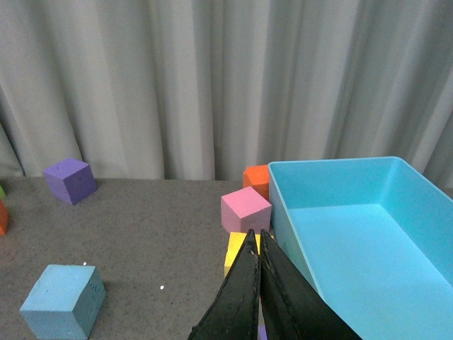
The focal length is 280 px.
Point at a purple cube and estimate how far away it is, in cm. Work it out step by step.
Location: (69, 178)
Endpoints: (61, 160), (81, 200)
Span in pixels = √((81 - 61)² + (200 - 160)²) = 45 px
Physical span ≈ 8.9 cm
Depth = focal length · physical span / span in pixels = 280 · 8.9 / 45 = 55.4 cm
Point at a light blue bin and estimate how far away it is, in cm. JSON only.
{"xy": [364, 226], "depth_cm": 48.7}
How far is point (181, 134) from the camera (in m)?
0.578
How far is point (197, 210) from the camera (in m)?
0.529
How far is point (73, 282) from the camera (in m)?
0.325
